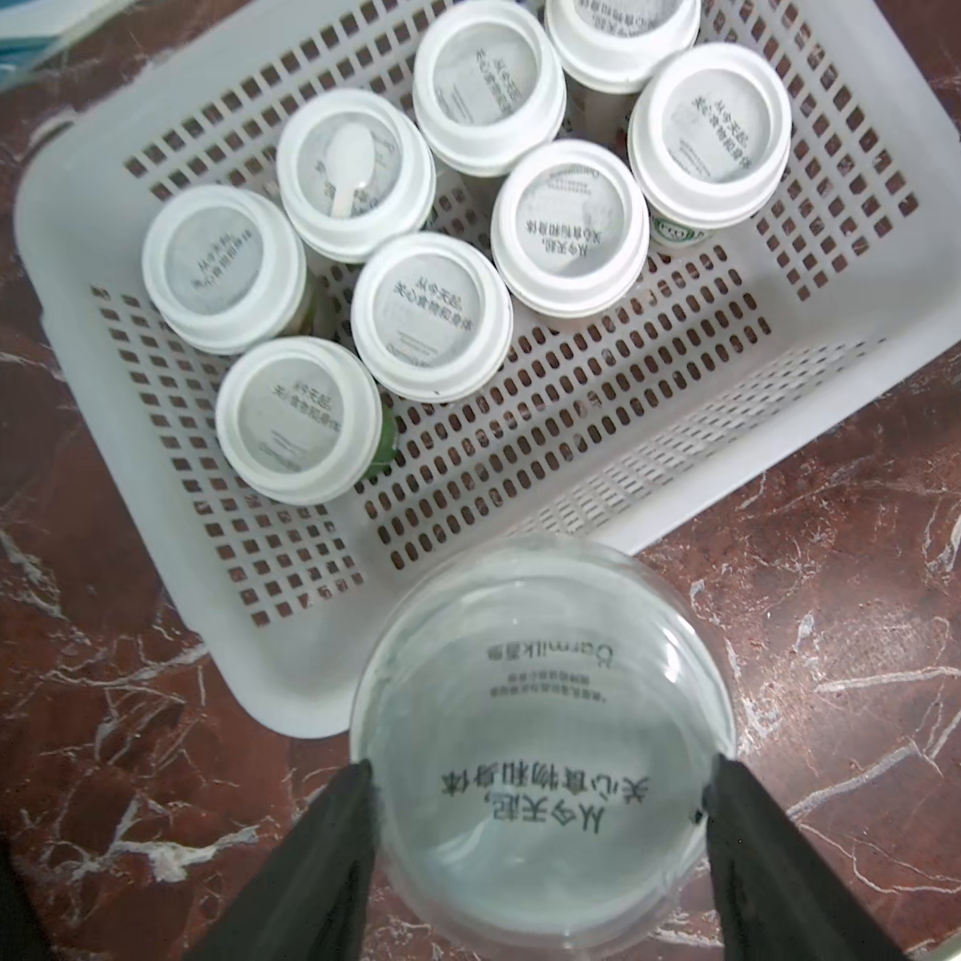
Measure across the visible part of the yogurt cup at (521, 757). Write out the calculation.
Actual size: about 6.3 cm
Edge pixels: (378, 798), (730, 698)
Size in the image = sqrt((730 - 378)^2 + (798 - 698)^2) = 366 px
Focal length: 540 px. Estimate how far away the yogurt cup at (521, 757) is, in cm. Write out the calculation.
Depth = focal length * actual size / size in the image = 540 * 6.3 / 366 = 9.3 cm
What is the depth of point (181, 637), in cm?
32.2
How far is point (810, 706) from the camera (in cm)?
30.3
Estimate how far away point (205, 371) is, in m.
0.276
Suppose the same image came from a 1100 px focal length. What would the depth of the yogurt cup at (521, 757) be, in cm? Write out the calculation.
Depth = focal length * actual size / size in the image = 1100 * 6.3 / 366 = 18.9 cm
